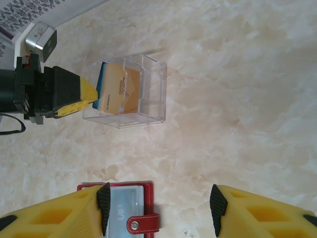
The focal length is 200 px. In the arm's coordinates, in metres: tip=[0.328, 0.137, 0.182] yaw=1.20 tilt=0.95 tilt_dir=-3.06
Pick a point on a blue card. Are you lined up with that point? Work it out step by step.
Blue card: pixel (100, 84)
Where the gripper would land if lowered straight down: (232, 195)
Offset right in the image ≈ -0.166 m
Offset up in the image ≈ 0.165 m
Image right, in the arm's axes = (cos(yaw), sin(yaw)) = (cos(1.20), sin(1.20)) = (0.362, 0.932)
Image up, in the arm's axes = (-sin(yaw), cos(yaw)) = (-0.932, 0.362)
Move = offset right × image right + offset up × image up = -0.166 × (0.362, 0.932) + 0.165 × (-0.932, 0.362) = (-0.214, -0.095) m
Target = tip + move = (0.328, 0.137) + (-0.214, -0.095) = (0.114, 0.042) m
Length of the move = √((-0.214)² + (-0.095)²) = 0.234 m
Lined up (within 0.02 m)? 0.234 ≥ 0.02, so no
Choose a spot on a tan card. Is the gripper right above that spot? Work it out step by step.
Tan card: pixel (121, 89)
Where the gripper would land if lowered straight down: (232, 195)
Offset right in the image ≈ -0.141 m
Offset up in the image ≈ 0.160 m
Image right, in the arm's axes = (cos(yaw), sin(yaw)) = (cos(1.20), sin(1.20)) = (0.362, 0.932)
Image up, in the arm's axes = (-sin(yaw), cos(yaw)) = (-0.932, 0.362)
Move = offset right × image right + offset up × image up = -0.141 × (0.362, 0.932) + 0.160 × (-0.932, 0.362) = (-0.200, -0.073) m
Target = tip + move = (0.328, 0.137) + (-0.200, -0.073) = (0.128, 0.064) m
Length of the move = √((-0.200)² + (-0.073)²) = 0.213 m
Lined up (within 0.02 m)? 0.213 ≥ 0.02, so no
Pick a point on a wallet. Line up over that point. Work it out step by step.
Wallet: pixel (126, 208)
Where the gripper would land if lowered straight down: (232, 195)
Offset right in the image ≈ -0.154 m
Offset up in the image ≈ -0.018 m
Image right, in the arm's axes = (cos(yaw), sin(yaw)) = (cos(1.20), sin(1.20)) = (0.362, 0.932)
Image up, in the arm's axes = (-sin(yaw), cos(yaw)) = (-0.932, 0.362)
Move = offset right × image right + offset up × image up = -0.154 × (0.362, 0.932) + (-0.018) × (-0.932, 0.362) = (-0.039, -0.150) m
Target = tip + move = (0.328, 0.137) + (-0.039, -0.150) = (0.289, -0.013) m
Length of the move = √((-0.039)² + (-0.150)²) = 0.155 m
Lined up before the move (within 0.02 m)? 0.155 ≥ 0.02, so no
